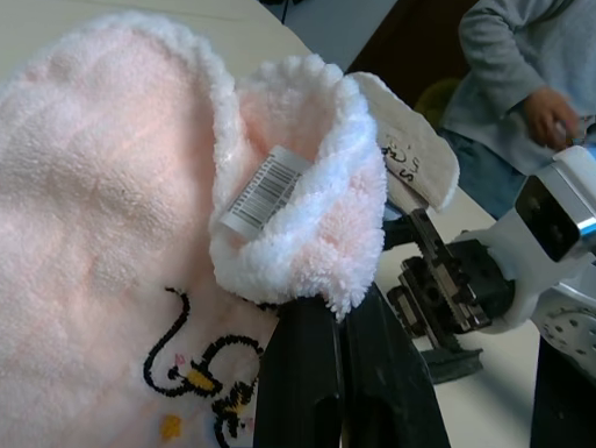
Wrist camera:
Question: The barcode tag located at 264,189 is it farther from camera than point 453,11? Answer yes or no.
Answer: no

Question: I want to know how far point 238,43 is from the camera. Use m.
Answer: 0.620 metres

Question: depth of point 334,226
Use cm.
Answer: 9.8 centimetres

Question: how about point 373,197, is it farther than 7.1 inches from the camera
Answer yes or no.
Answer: no

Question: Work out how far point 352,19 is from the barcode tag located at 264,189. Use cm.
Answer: 307.8 centimetres

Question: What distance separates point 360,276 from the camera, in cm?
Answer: 9.4 centimetres

